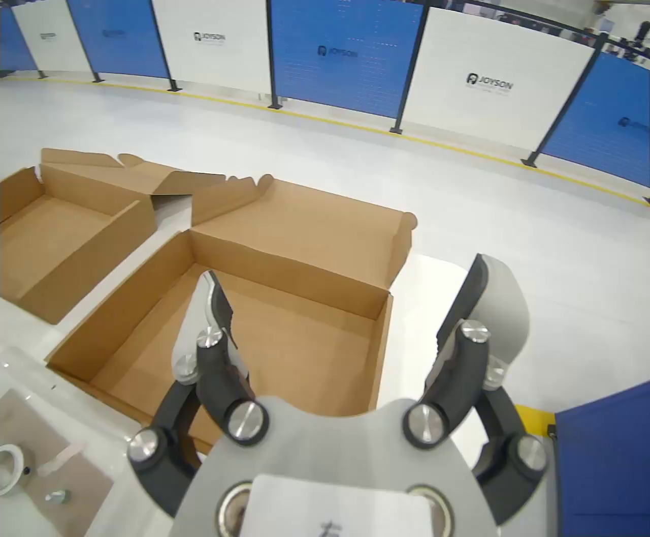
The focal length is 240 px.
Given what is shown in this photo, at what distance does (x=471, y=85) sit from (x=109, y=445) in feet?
10.182

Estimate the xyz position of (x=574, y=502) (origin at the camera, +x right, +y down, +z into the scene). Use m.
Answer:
(0.789, 0.826, 0.700)

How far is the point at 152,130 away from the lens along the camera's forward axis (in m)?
2.313

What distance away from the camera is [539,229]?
189.8 cm

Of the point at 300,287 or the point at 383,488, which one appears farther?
the point at 300,287

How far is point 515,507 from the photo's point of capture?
2.09 inches

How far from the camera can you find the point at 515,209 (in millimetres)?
2044

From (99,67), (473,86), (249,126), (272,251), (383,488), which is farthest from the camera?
(99,67)

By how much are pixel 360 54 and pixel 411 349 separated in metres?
2.888

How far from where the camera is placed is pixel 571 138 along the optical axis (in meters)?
2.256

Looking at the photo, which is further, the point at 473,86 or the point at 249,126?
the point at 249,126

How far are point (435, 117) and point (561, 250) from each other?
5.671ft

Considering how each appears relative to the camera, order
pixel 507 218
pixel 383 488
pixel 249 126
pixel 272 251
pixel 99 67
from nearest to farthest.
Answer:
pixel 383 488, pixel 272 251, pixel 507 218, pixel 249 126, pixel 99 67

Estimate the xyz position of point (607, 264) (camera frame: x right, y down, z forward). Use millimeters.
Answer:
(2018, 74, 1728)

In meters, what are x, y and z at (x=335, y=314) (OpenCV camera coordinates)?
(0.003, 0.089, 0.368)

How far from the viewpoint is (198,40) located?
104.33 inches

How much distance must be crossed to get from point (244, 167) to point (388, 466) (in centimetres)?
224.9

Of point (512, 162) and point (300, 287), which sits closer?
point (300, 287)

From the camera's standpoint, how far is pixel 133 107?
2673 millimetres

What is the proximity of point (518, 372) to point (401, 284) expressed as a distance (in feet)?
3.683

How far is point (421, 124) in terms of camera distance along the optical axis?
268.0 cm

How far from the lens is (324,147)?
2419mm

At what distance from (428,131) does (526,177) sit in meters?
1.123
